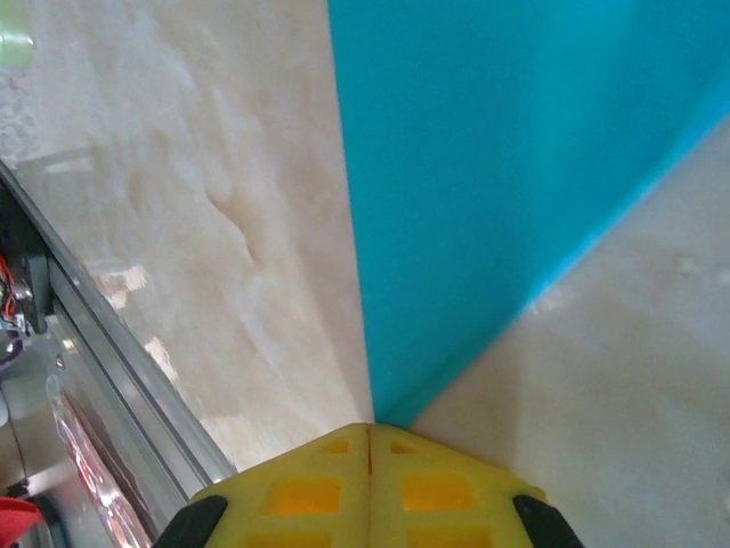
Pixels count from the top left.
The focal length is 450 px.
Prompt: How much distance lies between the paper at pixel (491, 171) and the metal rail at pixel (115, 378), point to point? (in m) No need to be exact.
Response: I'd say 0.22 meters.

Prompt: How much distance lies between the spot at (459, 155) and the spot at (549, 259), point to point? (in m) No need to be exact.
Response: I'd say 0.02 meters.

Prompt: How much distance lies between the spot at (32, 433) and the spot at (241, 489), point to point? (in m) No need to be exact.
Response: I'd say 0.57 meters.

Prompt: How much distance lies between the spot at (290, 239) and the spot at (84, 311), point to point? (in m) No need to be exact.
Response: I'd say 0.19 meters.

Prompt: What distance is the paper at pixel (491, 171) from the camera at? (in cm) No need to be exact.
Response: 6 centimeters, roughly.

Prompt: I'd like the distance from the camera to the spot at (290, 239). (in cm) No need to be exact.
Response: Roughly 10 centimeters.

